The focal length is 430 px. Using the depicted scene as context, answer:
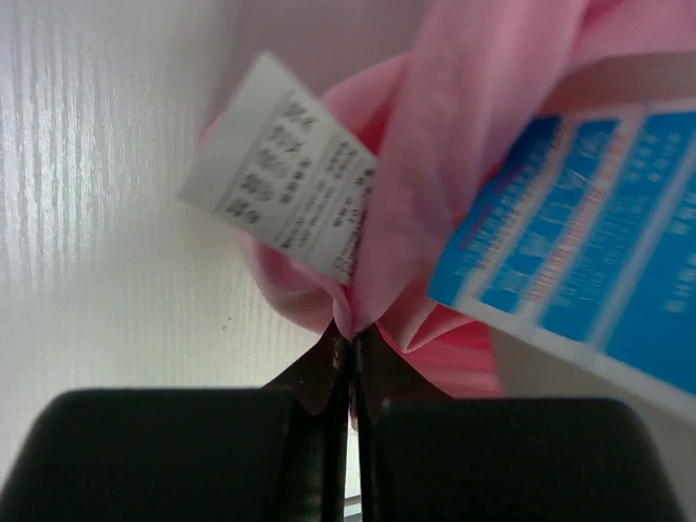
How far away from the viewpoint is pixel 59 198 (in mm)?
147

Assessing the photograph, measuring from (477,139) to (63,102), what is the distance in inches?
5.45

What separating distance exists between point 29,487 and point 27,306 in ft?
0.51

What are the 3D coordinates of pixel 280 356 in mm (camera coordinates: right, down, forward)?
(-36, 45, 207)

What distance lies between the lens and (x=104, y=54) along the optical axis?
0.452 feet

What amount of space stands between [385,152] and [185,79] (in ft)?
0.25

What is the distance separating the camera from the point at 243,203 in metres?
0.11

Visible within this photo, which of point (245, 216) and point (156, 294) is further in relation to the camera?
point (156, 294)

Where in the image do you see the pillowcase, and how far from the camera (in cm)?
[457, 131], 14.4 cm

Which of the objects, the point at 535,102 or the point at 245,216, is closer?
the point at 245,216

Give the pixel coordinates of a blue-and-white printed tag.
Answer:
(587, 240)

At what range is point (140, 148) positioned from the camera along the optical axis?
0.497ft

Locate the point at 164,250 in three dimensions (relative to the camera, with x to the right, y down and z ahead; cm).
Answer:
(-7.5, -0.5, 16.7)

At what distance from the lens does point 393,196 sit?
0.449 ft

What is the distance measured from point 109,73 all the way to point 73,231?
56 mm

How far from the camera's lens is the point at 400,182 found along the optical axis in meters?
0.14

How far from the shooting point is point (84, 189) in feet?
0.49

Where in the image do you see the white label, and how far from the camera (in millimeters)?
[281,165], 116 millimeters

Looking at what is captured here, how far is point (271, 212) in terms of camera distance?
0.12 metres
